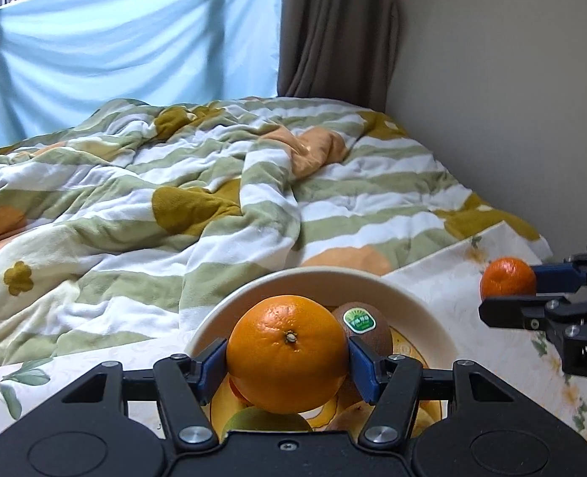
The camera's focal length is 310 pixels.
Between the spot at pixel [498, 300] and the spot at pixel [448, 263], the greater distance from the camera belongs to the spot at pixel [448, 263].
From the look of it, the spot at pixel [459, 326] is 23.9 cm from the camera.
Of the spot at pixel [235, 192] and the spot at pixel [188, 418], the lower depth value goes to the spot at pixel [188, 418].
When the spot at pixel [464, 406] and the spot at pixel [431, 360] are compared by camera distance, the farther is the spot at pixel [431, 360].
